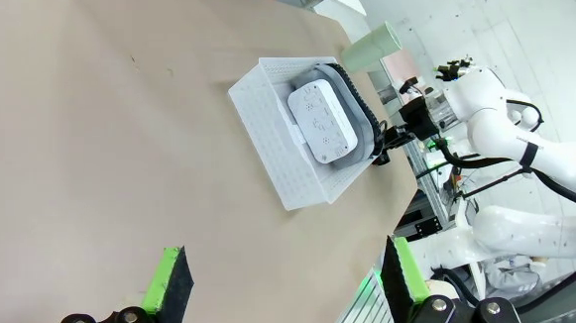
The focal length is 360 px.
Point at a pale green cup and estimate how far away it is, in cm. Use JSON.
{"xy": [373, 48], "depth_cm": 91.5}
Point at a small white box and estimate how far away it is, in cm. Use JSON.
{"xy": [323, 122], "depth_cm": 59.2}
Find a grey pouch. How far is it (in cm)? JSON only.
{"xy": [357, 150], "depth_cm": 62.3}
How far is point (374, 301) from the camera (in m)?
0.588
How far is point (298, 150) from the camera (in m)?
0.457
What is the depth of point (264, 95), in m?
0.471
